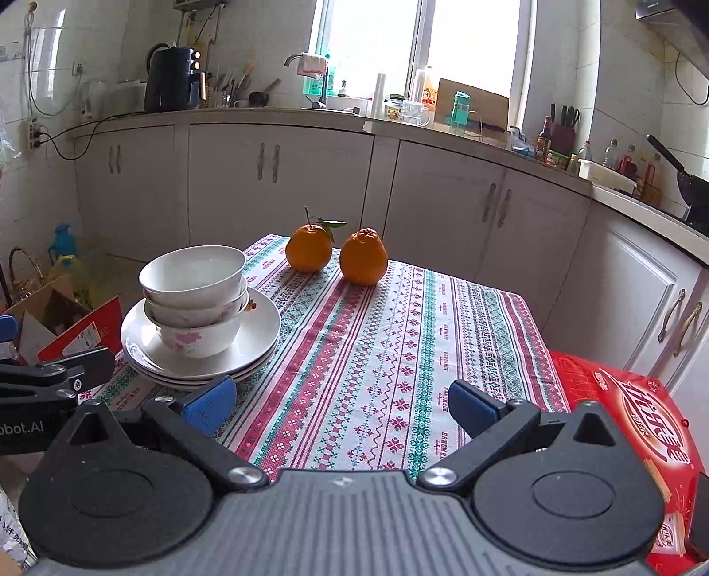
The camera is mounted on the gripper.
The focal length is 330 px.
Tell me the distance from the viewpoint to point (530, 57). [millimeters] About 1088 millimeters
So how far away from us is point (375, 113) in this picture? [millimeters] About 1331 millimeters
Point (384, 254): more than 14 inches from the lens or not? Yes
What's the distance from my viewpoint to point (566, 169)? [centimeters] About 113.4 centimeters
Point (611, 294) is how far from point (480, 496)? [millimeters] About 1095 millimeters
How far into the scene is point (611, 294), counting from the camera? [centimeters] About 78.0 centimeters
